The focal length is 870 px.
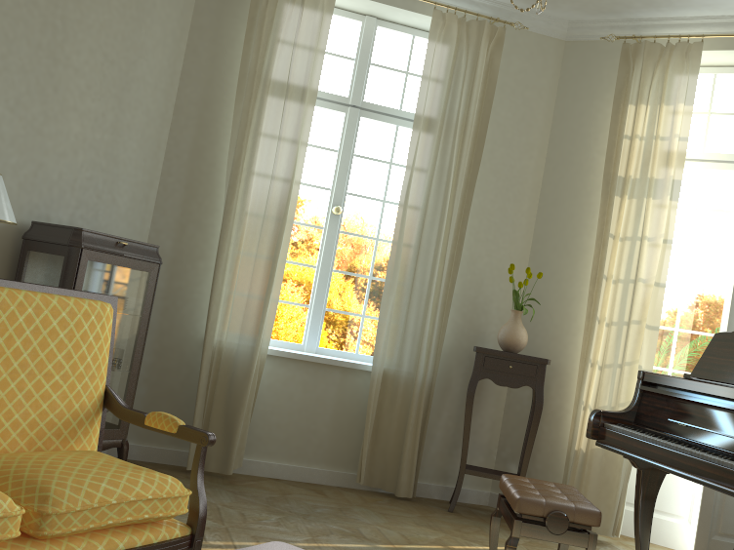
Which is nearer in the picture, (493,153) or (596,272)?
(596,272)

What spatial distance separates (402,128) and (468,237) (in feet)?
3.22

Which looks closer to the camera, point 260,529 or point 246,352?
point 260,529

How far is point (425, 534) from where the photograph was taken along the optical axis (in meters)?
5.03

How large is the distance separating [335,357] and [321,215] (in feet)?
3.42

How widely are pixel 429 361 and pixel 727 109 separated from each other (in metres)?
2.77

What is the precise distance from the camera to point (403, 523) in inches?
206

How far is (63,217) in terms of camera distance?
519 centimetres

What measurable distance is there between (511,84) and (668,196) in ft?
4.66

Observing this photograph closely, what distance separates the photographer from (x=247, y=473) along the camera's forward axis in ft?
19.3

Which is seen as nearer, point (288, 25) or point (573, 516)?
point (573, 516)

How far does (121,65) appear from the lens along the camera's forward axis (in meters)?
5.41

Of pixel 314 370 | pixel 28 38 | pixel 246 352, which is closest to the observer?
pixel 28 38

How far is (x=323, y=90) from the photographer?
20.9ft

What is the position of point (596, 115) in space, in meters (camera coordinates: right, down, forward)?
(1.67, -1.16, 6.24)

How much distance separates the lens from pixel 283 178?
575 centimetres

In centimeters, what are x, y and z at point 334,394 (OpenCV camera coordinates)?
(-23, 83, 603)

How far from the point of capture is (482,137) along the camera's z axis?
609 centimetres

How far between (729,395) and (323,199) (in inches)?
131

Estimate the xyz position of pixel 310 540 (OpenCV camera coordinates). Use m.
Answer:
(-0.29, 1.37, 4.48)

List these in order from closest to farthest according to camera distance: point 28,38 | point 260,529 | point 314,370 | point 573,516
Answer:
point 573,516 < point 260,529 < point 28,38 < point 314,370

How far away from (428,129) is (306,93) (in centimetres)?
89

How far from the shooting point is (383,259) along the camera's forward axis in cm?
644
